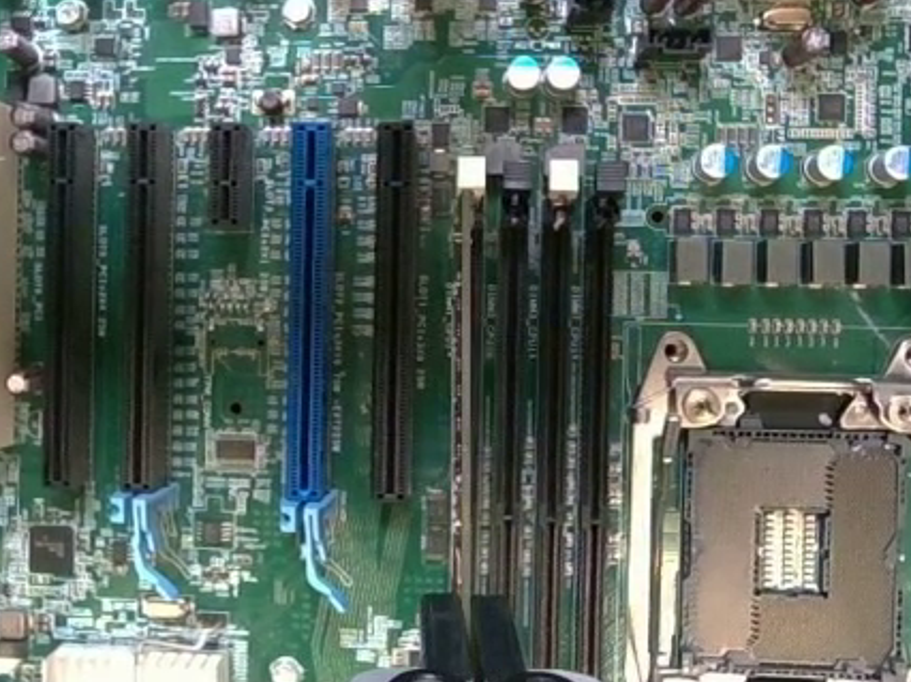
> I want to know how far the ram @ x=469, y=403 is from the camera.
20.5 cm
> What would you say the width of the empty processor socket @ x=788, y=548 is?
4.9 cm
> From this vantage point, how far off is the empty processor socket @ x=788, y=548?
20.0 cm
